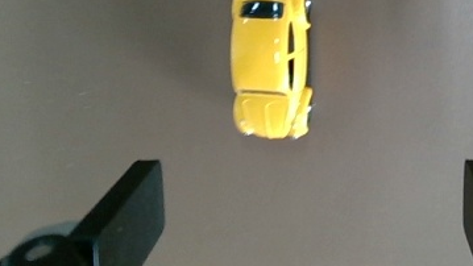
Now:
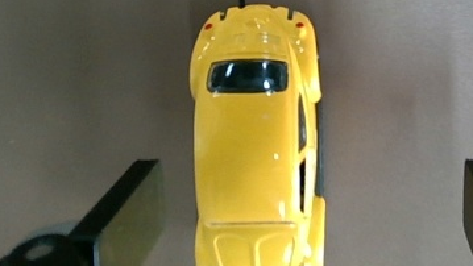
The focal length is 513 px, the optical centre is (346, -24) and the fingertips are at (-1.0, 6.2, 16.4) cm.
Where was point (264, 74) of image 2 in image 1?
[271, 9]
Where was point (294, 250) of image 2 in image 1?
[287, 112]
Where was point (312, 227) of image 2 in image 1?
[300, 104]
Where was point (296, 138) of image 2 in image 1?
[286, 45]
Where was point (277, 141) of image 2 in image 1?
[275, 47]
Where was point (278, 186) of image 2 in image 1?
[276, 72]
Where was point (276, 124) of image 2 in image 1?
[275, 37]
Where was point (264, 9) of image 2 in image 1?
out of view
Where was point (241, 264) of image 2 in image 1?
[258, 118]
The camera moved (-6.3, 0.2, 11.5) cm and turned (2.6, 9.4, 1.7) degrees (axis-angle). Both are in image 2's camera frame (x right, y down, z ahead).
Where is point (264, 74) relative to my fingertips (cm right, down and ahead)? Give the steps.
Same point in image 1: (271, 9)
Lens distortion: small
Corrected for the turn = (271, 9) rotated by (-2.6, -9.4, -1.7) degrees = (183, 38)
Shift in x = 183 - 264 = -81 px
Pixels from centre = 183 - 346 = -163 px
Depth = (focal length * move right - pixels from centre * move ahead) / shift = (513 * (-6.3) - (-163) * 11.5) / (-81) = (-3231.9 - (-1874.5)) / (-81) = -1357.4 / (-81) = 16.8 cm
Right of the camera = (x - centre x) * depth / focal length = (264 - 346) * 16.8 / 513 = -2.7 cm
Down from the camera = (y - centre y) * depth / focal length = (74 - (-24)) * 16.8 / 513 = 3.2 cm
From the fingertips = (right, down, depth) - fingertips = (-2.7, 3.2, 16.8) - (-1.0, 6.2, 16.4) = (-1.7, -3.0, 0.4) cm
Would closing now pinch that exact spot? no
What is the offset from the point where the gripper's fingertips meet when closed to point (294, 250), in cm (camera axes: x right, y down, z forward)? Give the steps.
Same point in image 1: (287, 112)
Lens distortion: small
Corrected for the turn = (287, 112) rotated by (-2.6, -9.4, -1.7) degrees = (203, 145)
Shift in y = 145 - 250 = -105 px
Pixels from centre = 145 - (-24) = 169 px
Depth = (focal length * move down - pixels from centre * move ahead) / shift = (513 * 0.2 - 169 * 11.5) / (-105) = (102.6 - 1943.5) / (-105) = -1840.9 / (-105) = 17.5 cm
Right of the camera ≈ -1.8 cm
Down from the camera ≈ 9.5 cm
From the fingertips = (right, down, depth) - fingertips = (-1.8, 9.5, 17.5) - (-1.0, 6.2, 16.4) = (-0.8, 3.3, 1.1) cm
Would closing now pinch that exact spot? no
